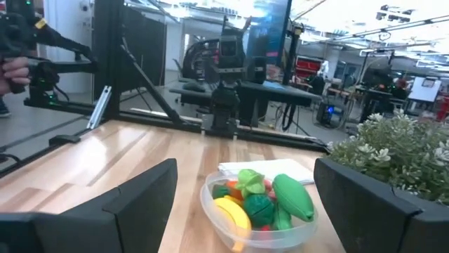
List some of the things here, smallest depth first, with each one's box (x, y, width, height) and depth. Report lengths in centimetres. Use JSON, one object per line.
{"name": "green leafy plant", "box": [328, 111, 121, 95], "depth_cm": 27.0}
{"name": "clear plastic bowl", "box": [200, 171, 118, 82], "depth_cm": 29.0}
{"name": "dark green toy vegetable", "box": [272, 203, 21, 28], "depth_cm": 34.0}
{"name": "yellow toy banana", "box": [214, 197, 37, 55], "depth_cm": 34.2}
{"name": "dark green toy vegetable", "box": [243, 194, 31, 34], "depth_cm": 34.2}
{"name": "green toy cucumber", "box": [273, 174, 41, 48], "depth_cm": 36.0}
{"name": "light green toy vegetable", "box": [235, 169, 30, 29], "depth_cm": 36.4}
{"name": "dark green toy vegetable", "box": [212, 185, 18, 15], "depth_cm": 38.6}
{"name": "orange toy vegetable", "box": [226, 181, 17, 20], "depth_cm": 39.2}
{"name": "white folded cloth", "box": [218, 159, 96, 25], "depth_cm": 56.9}
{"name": "black office chair", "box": [309, 76, 17, 20], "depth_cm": 434.6}

